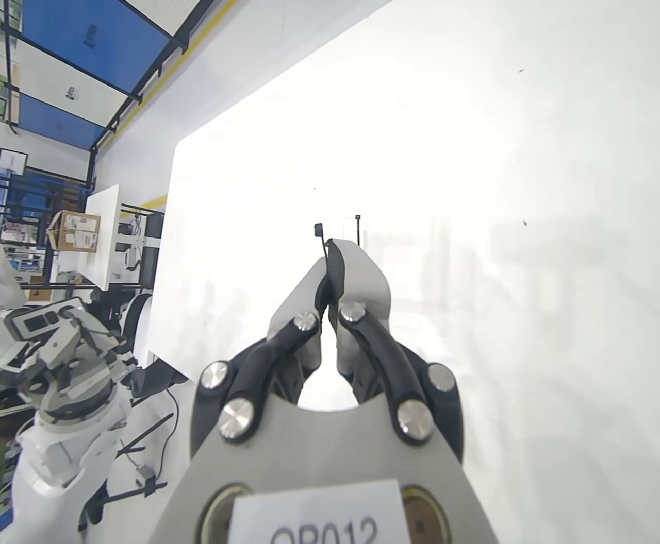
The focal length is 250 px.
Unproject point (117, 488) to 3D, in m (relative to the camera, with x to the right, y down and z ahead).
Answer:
(-2.509, 2.637, 2.582)

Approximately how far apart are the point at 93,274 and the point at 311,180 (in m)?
1.781

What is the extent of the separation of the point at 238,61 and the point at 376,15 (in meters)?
1.912

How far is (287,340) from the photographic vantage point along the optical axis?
7.5cm

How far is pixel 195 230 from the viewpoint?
0.533 metres

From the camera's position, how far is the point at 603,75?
177 millimetres

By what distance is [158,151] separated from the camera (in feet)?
7.877

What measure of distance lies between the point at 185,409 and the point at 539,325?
2.590m

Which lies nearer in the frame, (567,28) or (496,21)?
(567,28)

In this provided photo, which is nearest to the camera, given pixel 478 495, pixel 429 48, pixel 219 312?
pixel 478 495

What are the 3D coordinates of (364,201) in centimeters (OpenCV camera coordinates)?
(3.8, -7.2, 28.7)

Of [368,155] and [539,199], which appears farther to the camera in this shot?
[368,155]

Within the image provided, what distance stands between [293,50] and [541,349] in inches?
70.56

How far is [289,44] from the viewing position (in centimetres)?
137.2

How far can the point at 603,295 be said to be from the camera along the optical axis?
16.5 centimetres

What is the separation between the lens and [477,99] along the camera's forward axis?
226 mm

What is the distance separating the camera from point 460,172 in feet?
0.751

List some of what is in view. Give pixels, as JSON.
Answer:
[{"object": "held zip tie", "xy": [320, 234]}]
